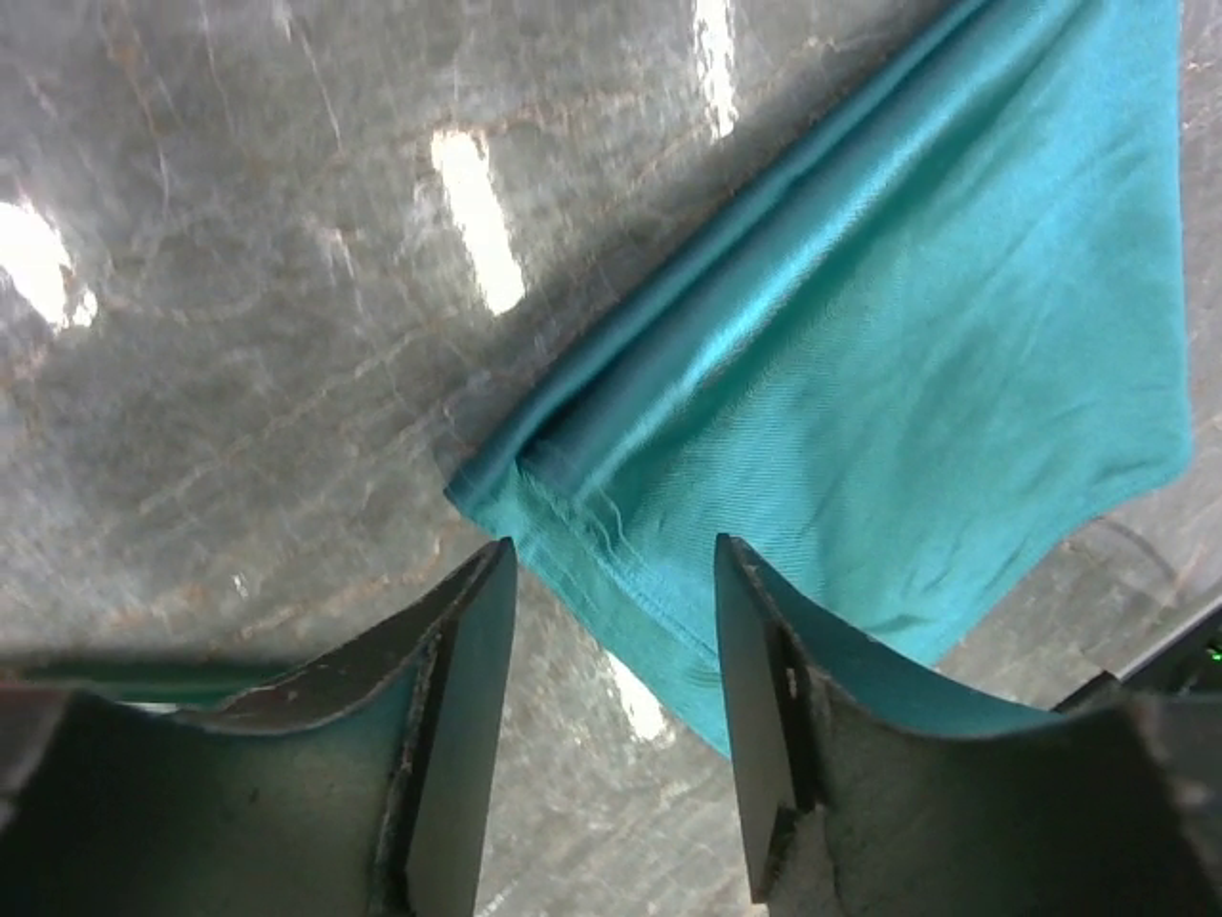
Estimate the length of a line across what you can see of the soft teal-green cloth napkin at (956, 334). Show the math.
Real size ≈ 25.7 cm
Edges: (603, 643), (1177, 141)
Size in pixels = √((1177 − 603)² + (643 − 141)²) = 763 px
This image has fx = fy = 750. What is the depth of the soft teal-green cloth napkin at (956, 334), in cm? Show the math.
Distance = focal length × real size ÷ size in pixels = 750 × 25.7 ÷ 763 = 25.3 cm
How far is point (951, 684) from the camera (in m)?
0.081
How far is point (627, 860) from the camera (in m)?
0.288
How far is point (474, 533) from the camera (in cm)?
18.9
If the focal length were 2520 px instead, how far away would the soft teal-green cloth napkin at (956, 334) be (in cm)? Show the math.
Distance = focal length × real size ÷ size in pixels = 2520 × 25.7 ÷ 763 = 84.9 cm
